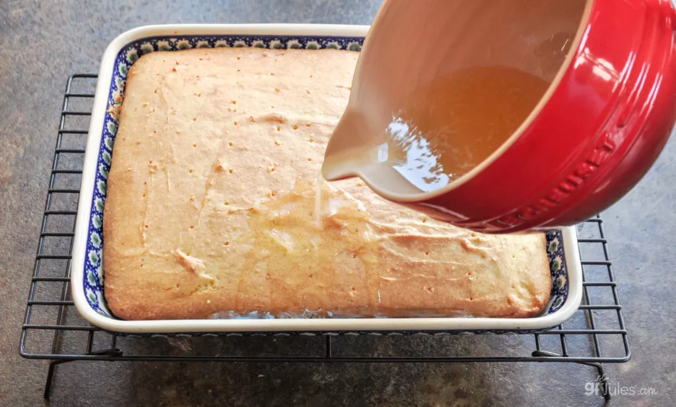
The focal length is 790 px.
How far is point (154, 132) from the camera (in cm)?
56.5
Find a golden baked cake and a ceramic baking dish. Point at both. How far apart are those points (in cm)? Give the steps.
Golden baked cake: at (262, 200), depth ≈ 54.3 cm
Ceramic baking dish: at (100, 170), depth ≈ 55.5 cm
Difference across the image ≈ 11.7 cm
Depth difference = 55.5 - 54.3 = 1.2 cm
Total distance = sqrt(difference across the image^2 + depth difference^2) = sqrt(11.7^2 + 1.2^2) = 11.8 cm
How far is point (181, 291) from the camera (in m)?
0.528
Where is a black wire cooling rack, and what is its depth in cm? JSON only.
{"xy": [96, 344], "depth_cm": 61.2}
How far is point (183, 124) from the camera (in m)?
0.565
